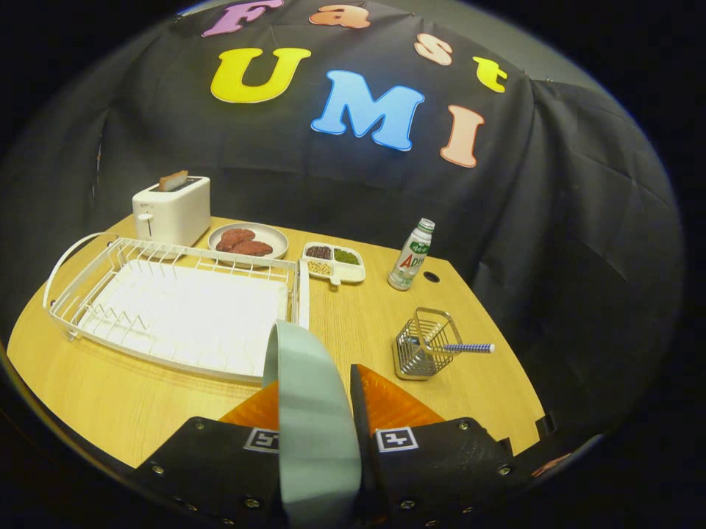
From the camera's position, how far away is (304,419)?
0.072 meters

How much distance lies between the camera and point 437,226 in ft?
3.056

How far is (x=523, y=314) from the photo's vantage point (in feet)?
2.476

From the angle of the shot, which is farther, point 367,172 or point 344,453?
point 367,172

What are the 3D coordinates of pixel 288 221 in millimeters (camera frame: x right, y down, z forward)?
(-222, -174, 807)

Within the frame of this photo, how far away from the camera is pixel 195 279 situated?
1.240ft

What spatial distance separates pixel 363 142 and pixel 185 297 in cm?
73.7

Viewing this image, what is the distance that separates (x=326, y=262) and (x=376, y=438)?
1.693 feet

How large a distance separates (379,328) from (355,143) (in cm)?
67.0

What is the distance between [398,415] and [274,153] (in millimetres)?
808

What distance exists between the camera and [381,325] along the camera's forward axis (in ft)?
1.445

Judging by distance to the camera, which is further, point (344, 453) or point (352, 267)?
point (352, 267)

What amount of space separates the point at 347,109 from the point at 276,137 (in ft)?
0.842

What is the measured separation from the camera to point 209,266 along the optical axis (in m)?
0.421

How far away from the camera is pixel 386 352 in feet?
1.238

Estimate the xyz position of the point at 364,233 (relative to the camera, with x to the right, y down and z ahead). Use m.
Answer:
(0.044, -0.134, 0.895)

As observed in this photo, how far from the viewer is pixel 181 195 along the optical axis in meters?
0.367

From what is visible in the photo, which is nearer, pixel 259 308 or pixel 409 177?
pixel 259 308

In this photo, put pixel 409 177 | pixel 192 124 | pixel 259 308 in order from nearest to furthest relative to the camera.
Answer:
pixel 259 308, pixel 192 124, pixel 409 177

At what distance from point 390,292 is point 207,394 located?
0.442 m

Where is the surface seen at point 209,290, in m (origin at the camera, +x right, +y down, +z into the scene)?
(-0.249, 0.051, 0.367)

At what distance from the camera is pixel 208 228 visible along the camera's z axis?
0.567 m

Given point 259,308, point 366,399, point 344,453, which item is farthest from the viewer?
point 259,308
